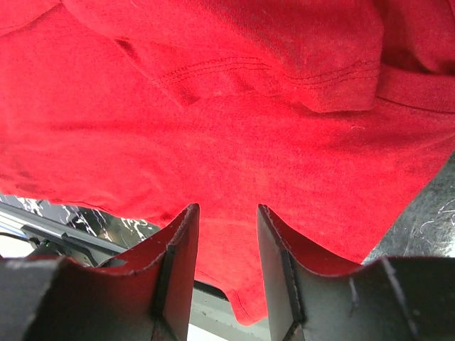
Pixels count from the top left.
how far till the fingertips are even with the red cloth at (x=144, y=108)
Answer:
about 11.2 cm
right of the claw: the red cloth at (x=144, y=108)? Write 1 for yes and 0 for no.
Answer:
0
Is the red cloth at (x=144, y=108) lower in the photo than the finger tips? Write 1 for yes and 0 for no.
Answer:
0
